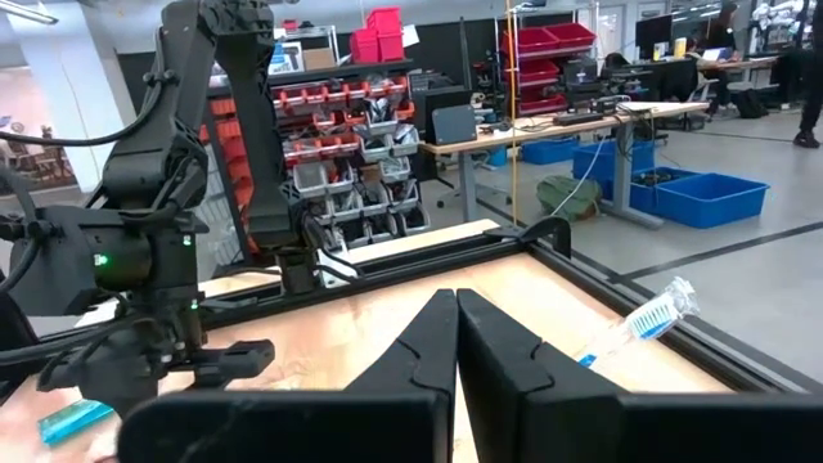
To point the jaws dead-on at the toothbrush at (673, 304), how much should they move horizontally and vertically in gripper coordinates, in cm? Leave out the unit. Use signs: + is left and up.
[-14.0, -6.7]
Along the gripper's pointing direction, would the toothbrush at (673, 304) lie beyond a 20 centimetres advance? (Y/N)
N
